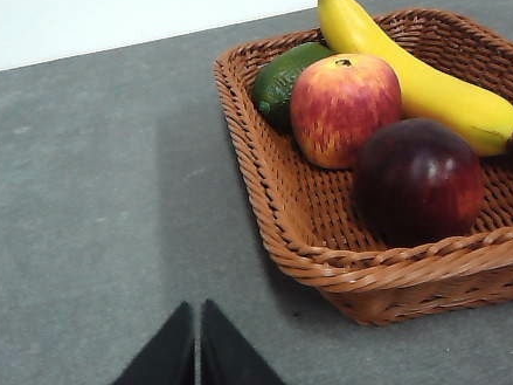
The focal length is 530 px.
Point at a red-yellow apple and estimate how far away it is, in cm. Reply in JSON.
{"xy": [346, 95], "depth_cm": 31.5}
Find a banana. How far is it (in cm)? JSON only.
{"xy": [465, 107], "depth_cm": 31.9}
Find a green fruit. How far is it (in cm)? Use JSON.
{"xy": [276, 77], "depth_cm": 38.3}
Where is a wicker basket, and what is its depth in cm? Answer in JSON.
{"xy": [507, 259], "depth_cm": 20.1}
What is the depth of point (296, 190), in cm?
34.1
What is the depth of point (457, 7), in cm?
60.8
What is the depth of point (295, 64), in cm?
38.4
